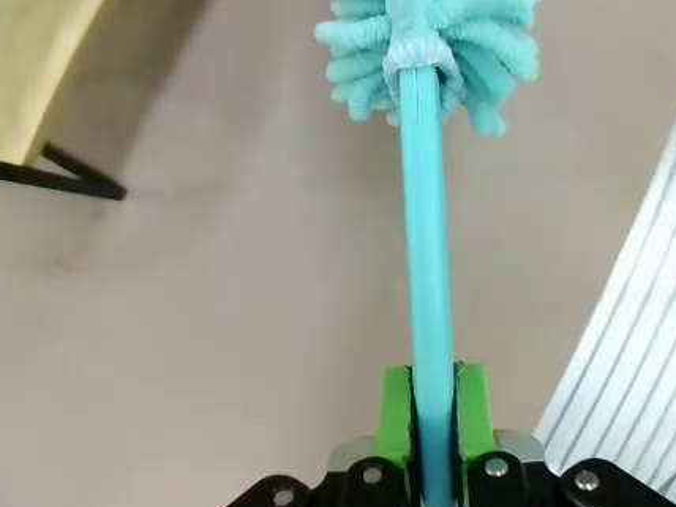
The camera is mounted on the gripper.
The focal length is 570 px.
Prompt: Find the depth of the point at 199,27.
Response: 45.9 cm

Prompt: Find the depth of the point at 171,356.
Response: 46.5 cm

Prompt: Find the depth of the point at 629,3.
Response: 43.3 cm

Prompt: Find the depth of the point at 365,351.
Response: 45.4 cm

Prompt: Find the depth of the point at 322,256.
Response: 45.5 cm

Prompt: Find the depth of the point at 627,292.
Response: 57.1 cm

